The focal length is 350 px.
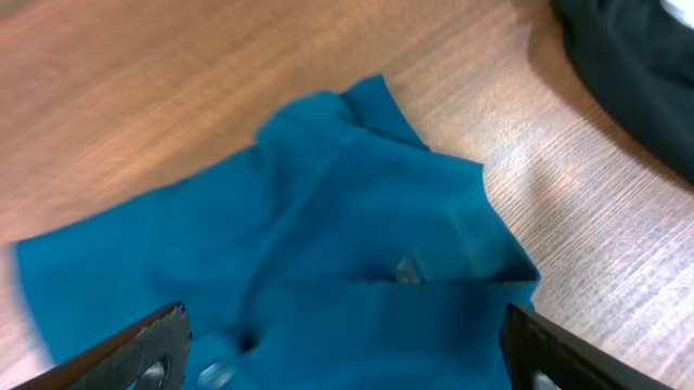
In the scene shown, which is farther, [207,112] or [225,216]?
[207,112]

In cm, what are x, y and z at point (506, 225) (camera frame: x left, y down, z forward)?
(-11.2, 2.1, 24.7)

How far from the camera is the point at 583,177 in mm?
258

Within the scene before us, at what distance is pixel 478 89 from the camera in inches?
10.75

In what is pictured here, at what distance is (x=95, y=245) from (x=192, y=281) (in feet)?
0.229

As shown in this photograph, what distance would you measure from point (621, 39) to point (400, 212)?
0.218 m

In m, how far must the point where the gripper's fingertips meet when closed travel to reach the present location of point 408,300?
0.143

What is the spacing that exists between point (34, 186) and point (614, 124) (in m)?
0.430

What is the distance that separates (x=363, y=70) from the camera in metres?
0.274

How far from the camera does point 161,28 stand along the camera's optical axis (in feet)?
0.909

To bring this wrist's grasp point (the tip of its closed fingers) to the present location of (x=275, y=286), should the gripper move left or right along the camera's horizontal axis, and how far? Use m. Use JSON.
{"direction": "left", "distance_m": 0.046}

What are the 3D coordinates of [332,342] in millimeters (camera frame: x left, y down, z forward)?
(10, 92, 219)

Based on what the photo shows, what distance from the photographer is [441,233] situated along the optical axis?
9.46 inches

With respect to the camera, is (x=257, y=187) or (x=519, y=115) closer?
(x=257, y=187)

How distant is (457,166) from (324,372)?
161 mm

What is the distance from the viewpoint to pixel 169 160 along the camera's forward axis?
0.252 metres

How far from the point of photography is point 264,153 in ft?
0.798

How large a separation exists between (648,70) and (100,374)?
1.194 ft

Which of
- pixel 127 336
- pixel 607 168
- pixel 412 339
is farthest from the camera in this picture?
pixel 607 168

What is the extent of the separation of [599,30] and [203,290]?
33.4 cm

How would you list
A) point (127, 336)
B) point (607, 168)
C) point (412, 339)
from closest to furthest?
1. point (127, 336)
2. point (412, 339)
3. point (607, 168)

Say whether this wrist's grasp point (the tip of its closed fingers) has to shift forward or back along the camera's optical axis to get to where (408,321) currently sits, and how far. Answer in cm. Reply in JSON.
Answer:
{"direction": "forward", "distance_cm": 13.0}

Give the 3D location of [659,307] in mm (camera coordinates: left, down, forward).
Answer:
(-212, 75, 236)

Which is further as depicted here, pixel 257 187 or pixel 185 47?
pixel 185 47

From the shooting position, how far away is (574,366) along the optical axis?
0.066 meters

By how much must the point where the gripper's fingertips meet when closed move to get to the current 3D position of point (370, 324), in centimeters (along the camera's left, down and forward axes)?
(-1.5, 4.8, 12.8)

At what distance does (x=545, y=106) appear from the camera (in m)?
0.271
